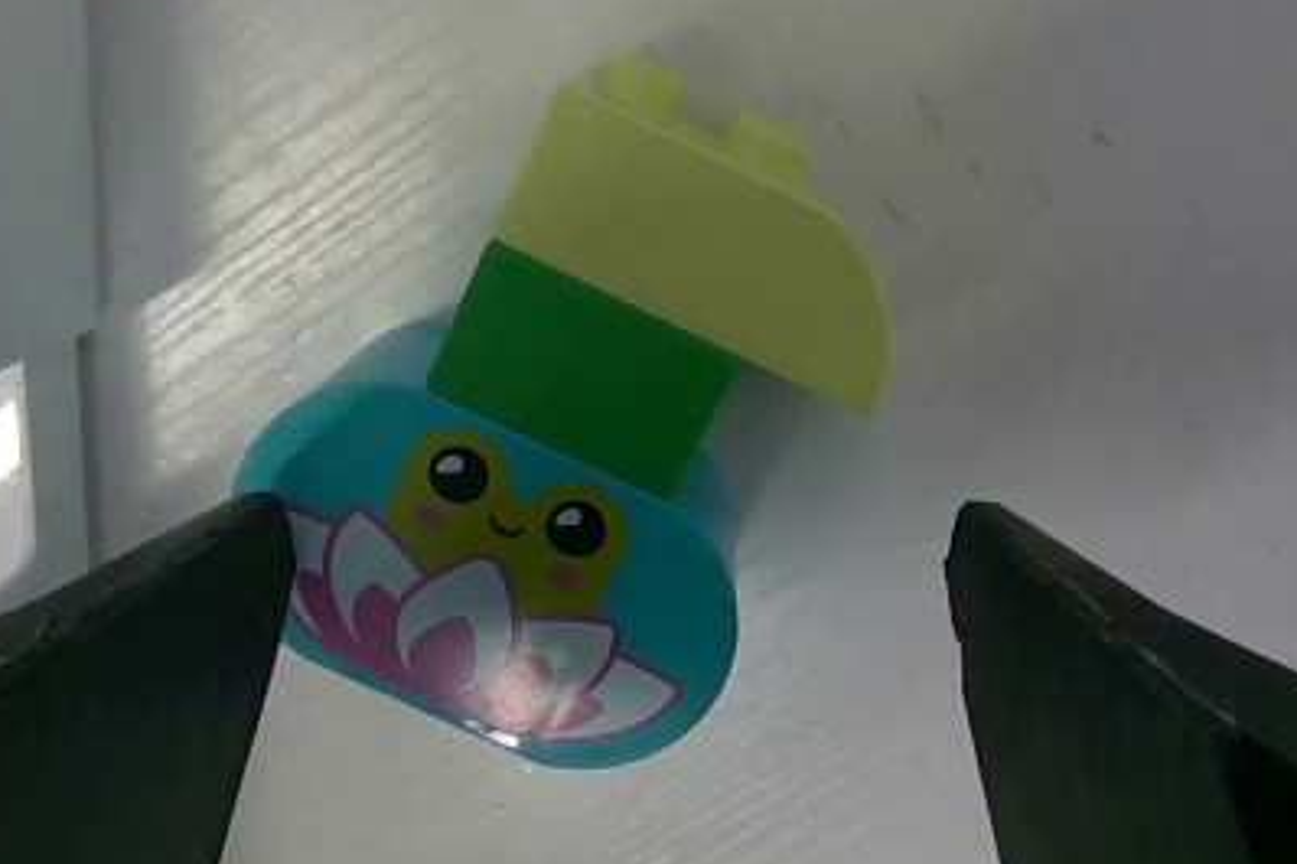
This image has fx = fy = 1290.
The estimate for the length of the green brick at 552,357 is 3.1 centimetres.
A gripper closing on the green brick at 552,357 needs an opening of about 1.8 centimetres.
Seen from the camera, the green brick at 552,357 lies at a depth of 14.3 centimetres.
